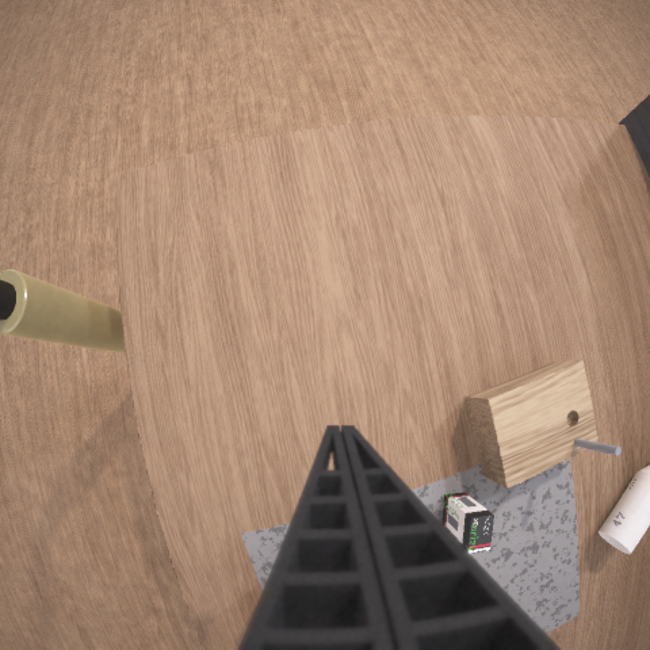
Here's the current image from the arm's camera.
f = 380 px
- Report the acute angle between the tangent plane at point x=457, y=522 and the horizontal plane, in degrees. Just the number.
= 90
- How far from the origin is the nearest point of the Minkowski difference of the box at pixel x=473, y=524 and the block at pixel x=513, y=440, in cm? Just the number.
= 3
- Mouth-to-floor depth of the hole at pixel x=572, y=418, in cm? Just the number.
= 1
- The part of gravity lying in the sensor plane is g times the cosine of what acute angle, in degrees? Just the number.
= 82
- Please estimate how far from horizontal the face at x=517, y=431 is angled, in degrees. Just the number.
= 0
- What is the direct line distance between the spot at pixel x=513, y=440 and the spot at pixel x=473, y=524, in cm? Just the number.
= 9
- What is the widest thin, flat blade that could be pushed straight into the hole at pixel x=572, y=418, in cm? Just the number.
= 2
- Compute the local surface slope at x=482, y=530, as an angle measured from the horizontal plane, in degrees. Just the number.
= 0
